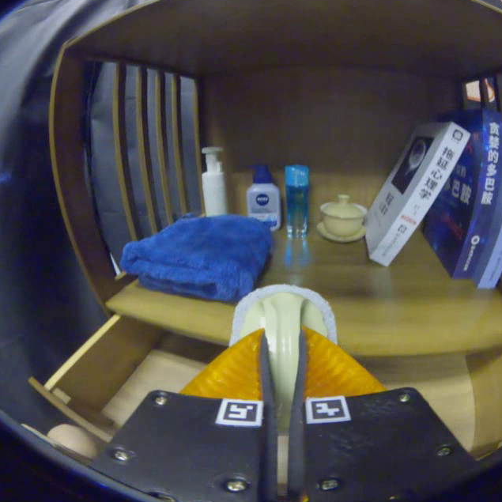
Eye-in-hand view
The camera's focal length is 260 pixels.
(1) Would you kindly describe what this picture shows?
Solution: A gripper holds a pale object in front of a wooden shelf with various household items on it, above an open drawer.
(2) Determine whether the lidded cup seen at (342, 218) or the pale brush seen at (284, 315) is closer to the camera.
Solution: the pale brush
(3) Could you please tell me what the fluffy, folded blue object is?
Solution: It is a blue towel.
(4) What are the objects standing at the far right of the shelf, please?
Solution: They are books.
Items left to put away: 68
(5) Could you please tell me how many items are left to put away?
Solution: There are 68 items left to put away.
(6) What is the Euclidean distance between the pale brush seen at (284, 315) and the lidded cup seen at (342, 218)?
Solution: ~11.5 in
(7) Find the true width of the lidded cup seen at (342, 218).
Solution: ~2.8 in
